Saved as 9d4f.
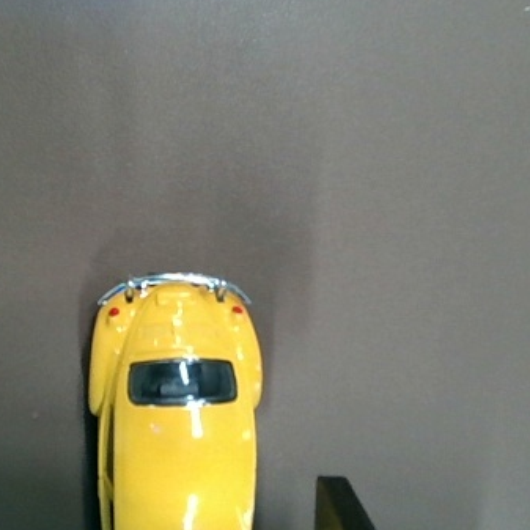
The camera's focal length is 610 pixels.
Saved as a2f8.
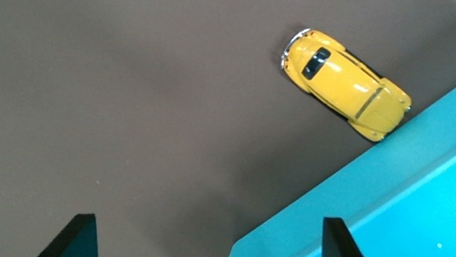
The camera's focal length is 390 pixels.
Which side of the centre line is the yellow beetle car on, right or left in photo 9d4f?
Left

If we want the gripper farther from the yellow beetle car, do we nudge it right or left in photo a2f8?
Left

